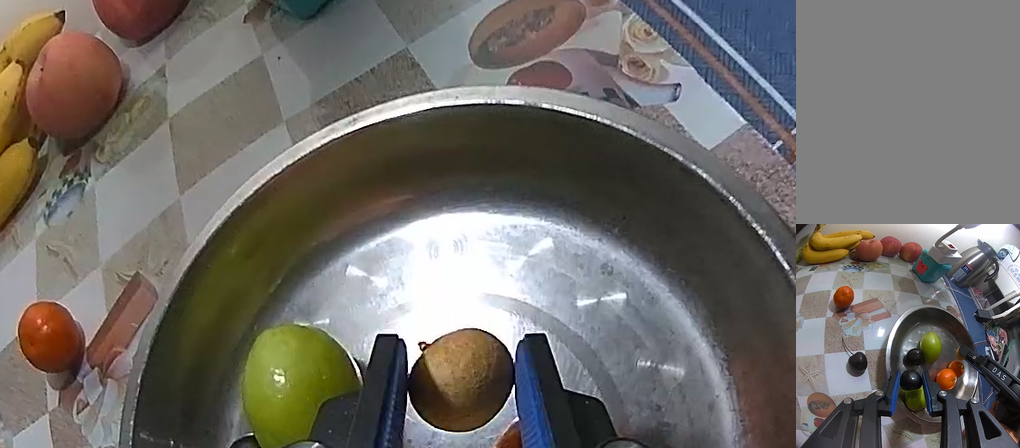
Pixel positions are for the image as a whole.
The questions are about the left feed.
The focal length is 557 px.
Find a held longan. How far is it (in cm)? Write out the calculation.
Location: (461, 379)
Endpoints: (461, 328), (461, 431)
Size in pixels = 431 - 328 = 103 px
Actual size ≈ 2.4 cm
Distance = focal length × actual size / size in pixels = 557 × 2.4 / 103 = 13.0 cm
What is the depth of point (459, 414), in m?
0.120
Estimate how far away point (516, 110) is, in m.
0.175
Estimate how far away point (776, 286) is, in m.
0.129
